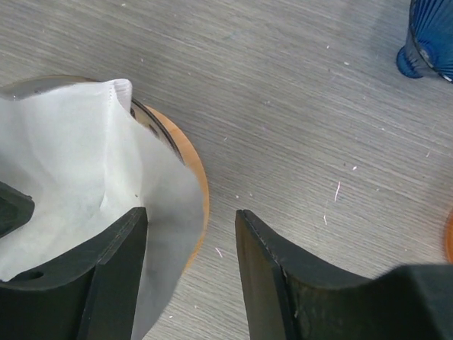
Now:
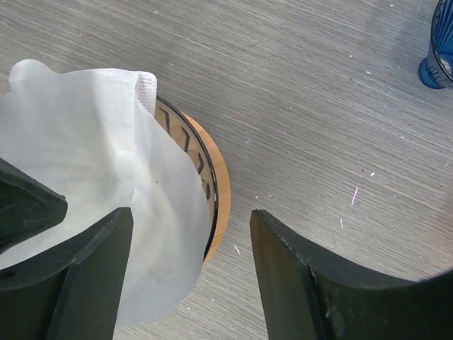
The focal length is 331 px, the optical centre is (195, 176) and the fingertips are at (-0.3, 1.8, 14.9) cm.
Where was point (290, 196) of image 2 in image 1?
[272, 194]
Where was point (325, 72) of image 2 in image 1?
[302, 63]
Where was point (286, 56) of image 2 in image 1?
[262, 48]
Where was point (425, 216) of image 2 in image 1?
[408, 208]
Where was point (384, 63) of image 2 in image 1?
[362, 53]
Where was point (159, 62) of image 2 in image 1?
[128, 57]
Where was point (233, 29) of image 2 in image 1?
[206, 21]
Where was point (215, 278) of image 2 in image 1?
[197, 284]
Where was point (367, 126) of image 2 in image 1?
[347, 119]
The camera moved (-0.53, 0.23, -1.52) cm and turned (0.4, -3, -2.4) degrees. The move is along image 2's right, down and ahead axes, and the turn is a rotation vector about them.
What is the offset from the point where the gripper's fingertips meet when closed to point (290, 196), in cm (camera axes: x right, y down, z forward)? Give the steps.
Same point in image 1: (272, 194)
Lens distortion: small
Corrected for the turn = (272, 194) rotated by (-0.4, 3, 2.4) degrees = (290, 200)
Disparity in y = 200 - 196 = 4 px, too small to triangulate
Estimated depth ~ 29.6 cm
Right of the camera = (x - centre x) * depth / focal length = (290 - 195) * 29.6 / 331 = 8.5 cm
Down from the camera = (y - centre y) * depth / focal length = (196 - 176) * 29.6 / 331 = 1.8 cm
Offset = (right, down, depth) - fingertips = (8.5, 1.8, 29.6) - (-0.3, 1.8, 14.9) = (8.8, 0.0, 14.7) cm
Is that point where the fingertips would close? no
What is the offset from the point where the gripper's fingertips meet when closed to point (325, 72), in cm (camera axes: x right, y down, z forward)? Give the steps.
Same point in image 1: (302, 63)
Lens distortion: small
Corrected for the turn = (302, 63) rotated by (-0.4, 3, 2.4) degrees = (326, 68)
Disparity in y = 68 - 72 = -4 px, too small to triangulate
Estimated depth ~ 29.6 cm
Right of the camera = (x - centre x) * depth / focal length = (325 - 195) * 29.6 / 331 = 11.6 cm
Down from the camera = (y - centre y) * depth / focal length = (72 - 176) * 29.6 / 331 = -9.3 cm
Offset = (right, down, depth) - fingertips = (11.6, -9.3, 29.6) - (-0.3, 1.8, 14.9) = (11.9, -11.1, 14.7) cm
Is that point where the fingertips would close? no
